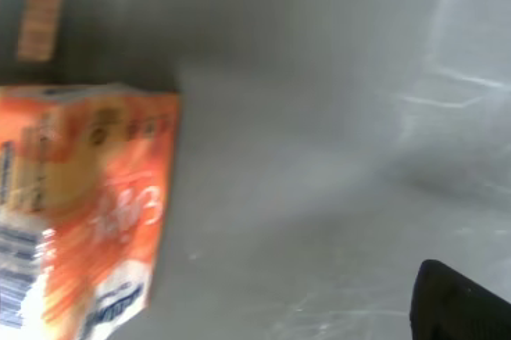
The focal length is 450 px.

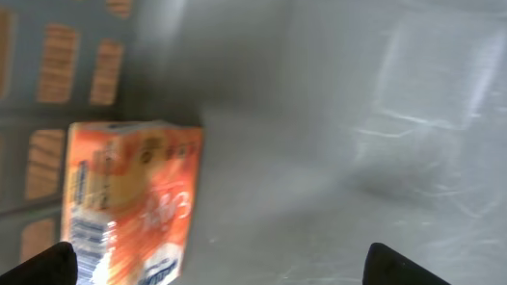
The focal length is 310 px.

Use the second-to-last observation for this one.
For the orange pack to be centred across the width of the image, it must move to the right.
